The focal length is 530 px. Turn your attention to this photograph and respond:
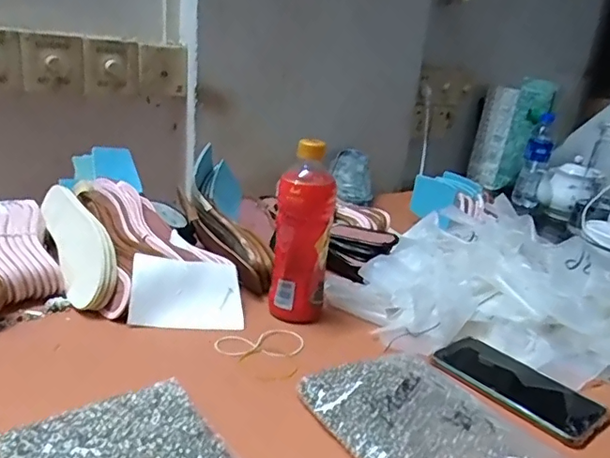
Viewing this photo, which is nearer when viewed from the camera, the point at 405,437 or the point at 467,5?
the point at 405,437

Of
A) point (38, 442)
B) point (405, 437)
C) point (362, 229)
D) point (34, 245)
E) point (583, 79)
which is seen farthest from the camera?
point (583, 79)

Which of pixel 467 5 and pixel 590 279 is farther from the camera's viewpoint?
pixel 467 5

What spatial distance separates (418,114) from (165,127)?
560 millimetres

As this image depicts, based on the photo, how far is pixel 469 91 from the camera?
1232mm

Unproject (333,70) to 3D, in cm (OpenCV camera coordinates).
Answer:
(6.5, -36.0, 120.8)

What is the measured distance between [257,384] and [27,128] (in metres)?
0.562

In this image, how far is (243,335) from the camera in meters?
0.578

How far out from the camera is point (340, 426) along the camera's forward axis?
446 mm

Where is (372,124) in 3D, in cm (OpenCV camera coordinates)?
(15.8, -24.6, 124.5)

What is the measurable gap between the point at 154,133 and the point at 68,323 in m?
0.493

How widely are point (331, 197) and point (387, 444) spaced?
9.96 inches

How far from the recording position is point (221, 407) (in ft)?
1.559

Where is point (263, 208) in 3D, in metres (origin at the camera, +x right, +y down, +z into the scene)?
(-0.062, -0.030, 0.789)

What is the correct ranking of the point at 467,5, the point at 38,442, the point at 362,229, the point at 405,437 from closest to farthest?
the point at 38,442 < the point at 405,437 < the point at 362,229 < the point at 467,5

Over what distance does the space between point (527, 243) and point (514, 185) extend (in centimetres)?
62.7

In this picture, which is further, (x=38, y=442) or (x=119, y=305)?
(x=119, y=305)

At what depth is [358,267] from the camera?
73.0cm

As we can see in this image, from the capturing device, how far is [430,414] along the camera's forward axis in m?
0.464

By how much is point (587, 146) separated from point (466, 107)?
343 mm

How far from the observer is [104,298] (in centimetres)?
58.5

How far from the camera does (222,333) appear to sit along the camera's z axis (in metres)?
0.577

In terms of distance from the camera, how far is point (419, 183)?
0.957 m
